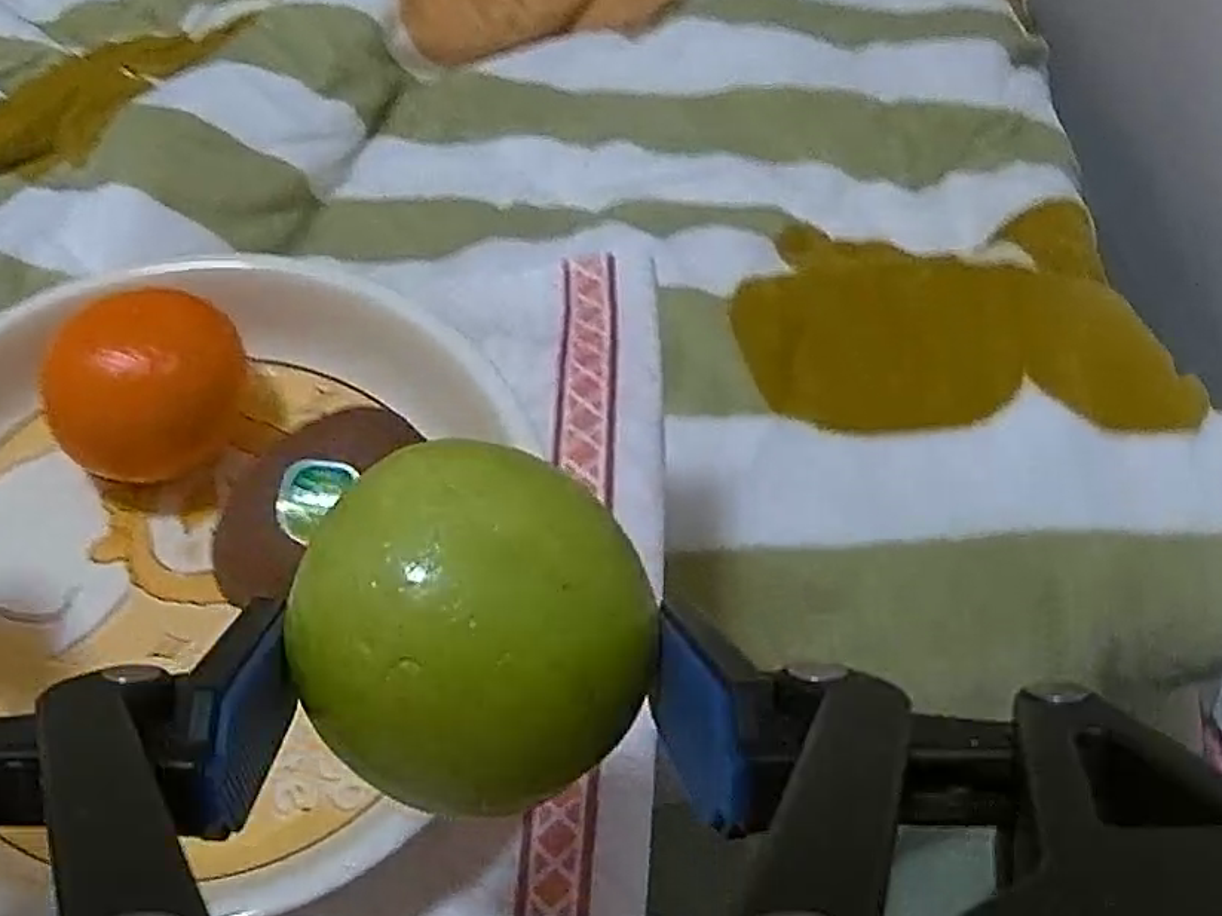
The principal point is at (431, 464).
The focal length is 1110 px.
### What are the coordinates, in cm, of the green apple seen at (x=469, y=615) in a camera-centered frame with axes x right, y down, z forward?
0.1, 2.8, 11.8

